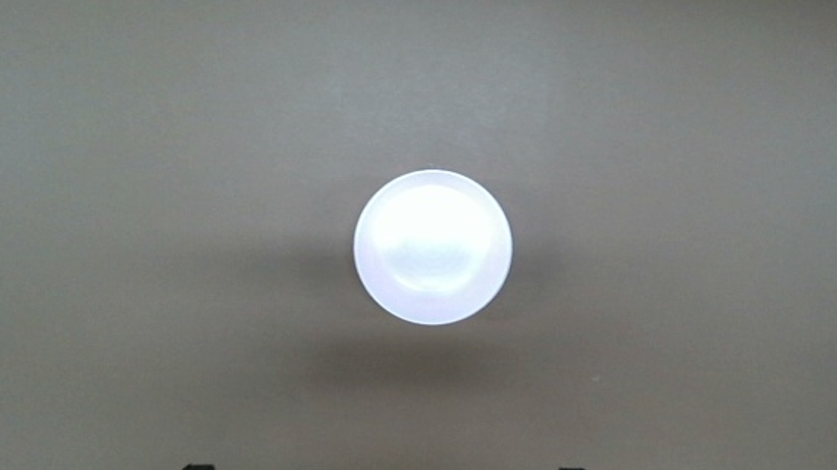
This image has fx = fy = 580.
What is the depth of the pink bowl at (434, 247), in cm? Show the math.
Actual span: about 12.3 cm
Edge pixels: (353, 247), (512, 247)
Span in pixels = 512 - 353 = 159 px
Distance from the camera = focal length * actual span / span in pixels = 580 * 12.3 / 159 = 44.9 cm
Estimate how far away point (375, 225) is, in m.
0.47
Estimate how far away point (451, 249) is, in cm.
48.0
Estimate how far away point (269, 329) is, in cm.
48.9
